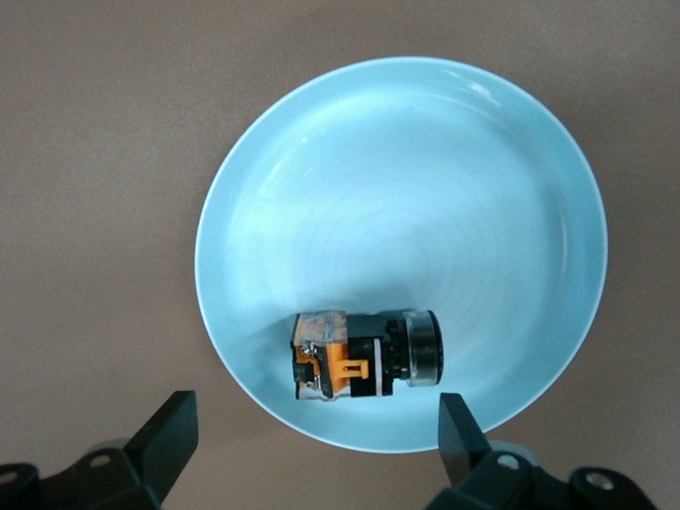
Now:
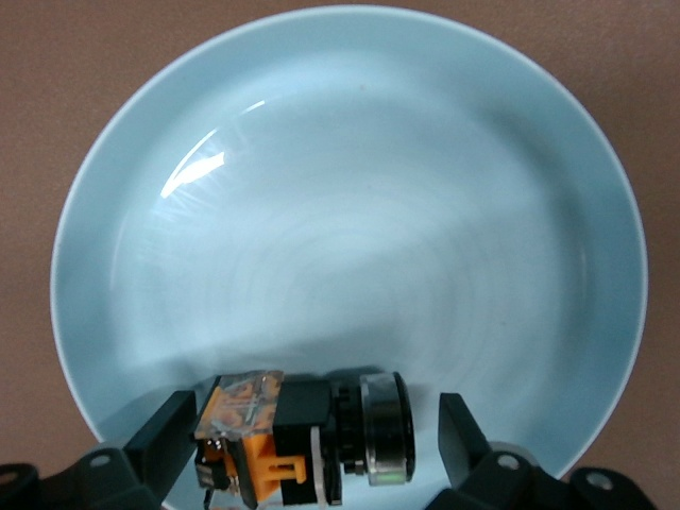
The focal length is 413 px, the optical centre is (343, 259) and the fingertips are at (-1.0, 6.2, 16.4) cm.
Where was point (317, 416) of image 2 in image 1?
[378, 332]
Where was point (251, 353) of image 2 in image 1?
[321, 297]
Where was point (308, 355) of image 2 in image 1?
[363, 299]
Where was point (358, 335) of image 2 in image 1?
[400, 285]
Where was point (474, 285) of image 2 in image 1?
[485, 250]
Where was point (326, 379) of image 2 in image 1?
[378, 315]
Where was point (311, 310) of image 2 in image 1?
[367, 266]
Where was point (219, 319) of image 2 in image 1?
[300, 271]
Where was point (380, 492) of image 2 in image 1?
[418, 391]
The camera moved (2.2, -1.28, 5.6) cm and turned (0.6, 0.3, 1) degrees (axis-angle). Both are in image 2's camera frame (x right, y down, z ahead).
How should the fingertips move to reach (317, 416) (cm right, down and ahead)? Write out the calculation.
In image 1: (378, 332)
Lens distortion: small
With the camera's turn undone = (378, 332) rotated by (-0.6, -0.3, -1) degrees = (377, 336)
Parallax in y = 336 - 416 = -80 px
Pixels from centre = 336 - 259 = 77 px
Depth = (focal length * move down - pixels from centre * move ahead) / parallax = (413 * (-1.28) - 77 * 5.6) / (-80) = (-528.64 - 431.2) / (-80) = -959.84 / (-80) = 12.0 cm
Right of the camera = (x - centre x) * depth / focal length = (317 - 343) * 12.0 / 413 = -0.8 cm
Down from the camera = (y - centre y) * depth / focal length = (416 - 259) * 12.0 / 413 = 4.6 cm
Offset = (right, down, depth) - fingertips = (-0.8, 4.6, 12.0) - (-1.0, 6.2, 16.4) = (0.2, -1.6, -4.4) cm
Between the fingers? no
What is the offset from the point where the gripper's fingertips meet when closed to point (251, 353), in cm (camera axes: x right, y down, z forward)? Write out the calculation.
In image 1: (321, 297)
Lens distortion: small
With the camera's turn undone = (321, 297) rotated by (-0.6, -0.3, -1) degrees = (320, 302)
Parallax in x = 320 - 251 = 69 px
Pixels from centre = 320 - 343 = -23 px
Depth = (focal length * move right - pixels from centre * move ahead) / parallax = (413 * 2.2 - (-23) * 5.6) / 69 = (908.6 - (-128.8)) / 69 = 1037.4 / 69 = 15.0 cm
Right of the camera = (x - centre x) * depth / focal length = (251 - 343) * 15.0 / 413 = -3.3 cm
Down from the camera = (y - centre y) * depth / focal length = (353 - 259) * 15.0 / 413 = 3.4 cm
Offset = (right, down, depth) - fingertips = (-3.3, 3.4, 15.0) - (-1.0, 6.2, 16.4) = (-2.3, -2.8, -1.4) cm
Between the fingers? no
